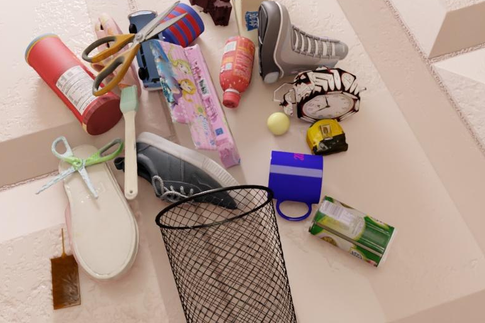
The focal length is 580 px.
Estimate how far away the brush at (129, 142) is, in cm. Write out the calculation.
Opposite edges: (129, 86), (129, 199)
Actual size across the view ≈ 19.3 cm
Size in pixels = 199 − 86 = 113 px
Depth = focal length × actual size / size in pixels = 580 × 19.3 / 113 = 99.1 cm
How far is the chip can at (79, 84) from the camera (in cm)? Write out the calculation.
Opposite edges: (36, 37), (113, 127)
Actual size across the view ≈ 22.2 cm
Size in pixels = √((113 − 36)² + (127 − 37)²) = 118 px
Depth = focal length × actual size / size in pixels = 580 × 22.2 / 118 = 109.1 cm
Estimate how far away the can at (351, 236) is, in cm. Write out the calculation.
Opposite edges: (315, 212), (387, 248)
Actual size across the view ≈ 12.7 cm
Size in pixels = √((387 − 315)² + (248 − 212)²) = 80 px
Depth = focal length × actual size / size in pixels = 580 × 12.7 / 80 = 92.1 cm
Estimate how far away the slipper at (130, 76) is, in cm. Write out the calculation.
Opposite edges: (109, 15), (139, 95)
Actual size across the view ≈ 16.4 cm
Size in pixels = √((139 − 109)² + (95 − 15)²) = 85 px
Depth = focal length × actual size / size in pixels = 580 × 16.4 / 85 = 111.9 cm
